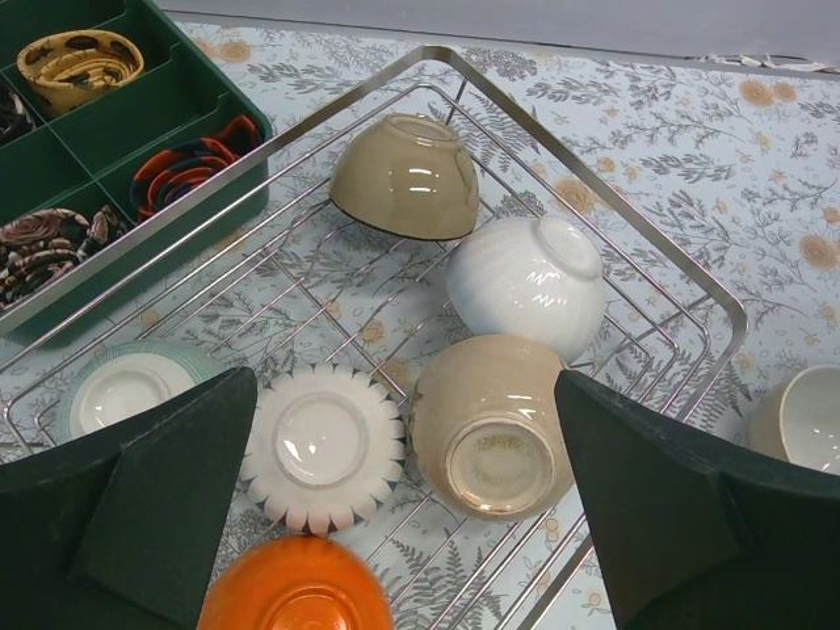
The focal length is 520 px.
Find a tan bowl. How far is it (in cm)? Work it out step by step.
Position in the image: (403, 177)
Edge pixels: (339, 162), (477, 189)
Apparent size = sqrt((477 - 339)**2 + (189 - 162)**2) = 141 px
True size ~ 9.6 cm
Distance from the camera = focal length * true size / apparent size = 520 * 9.6 / 141 = 35.4 cm
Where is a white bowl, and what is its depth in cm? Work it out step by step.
Position in the image: (523, 276)
Edge pixels: (451, 255), (605, 303)
Apparent size = sqrt((605 - 451)**2 + (303 - 255)**2) = 161 px
True size ~ 10.7 cm
Distance from the camera = focal length * true size / apparent size = 520 * 10.7 / 161 = 34.6 cm
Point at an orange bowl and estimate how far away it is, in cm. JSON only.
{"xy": [295, 583], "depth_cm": 26.9}
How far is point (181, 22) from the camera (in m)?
0.500
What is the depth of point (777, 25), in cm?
58.4
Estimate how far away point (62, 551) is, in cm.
6.9
